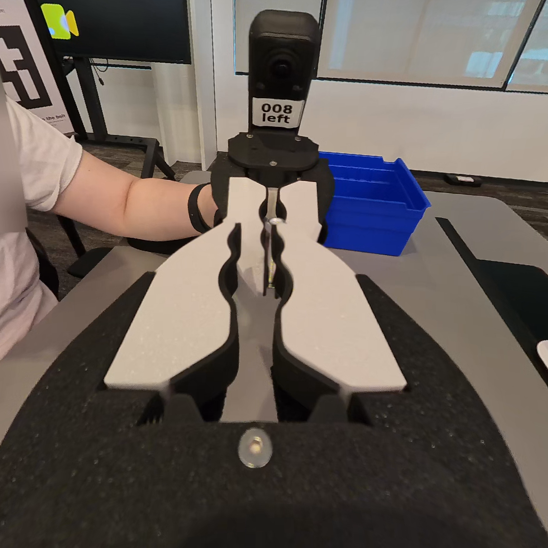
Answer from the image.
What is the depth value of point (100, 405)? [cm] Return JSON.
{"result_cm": 5.9}

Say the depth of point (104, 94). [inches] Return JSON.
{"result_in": 100.3}

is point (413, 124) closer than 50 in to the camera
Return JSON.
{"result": false}

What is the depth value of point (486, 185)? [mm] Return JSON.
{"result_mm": 2762}

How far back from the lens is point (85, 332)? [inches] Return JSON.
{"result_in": 2.8}

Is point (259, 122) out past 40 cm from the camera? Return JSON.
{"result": false}

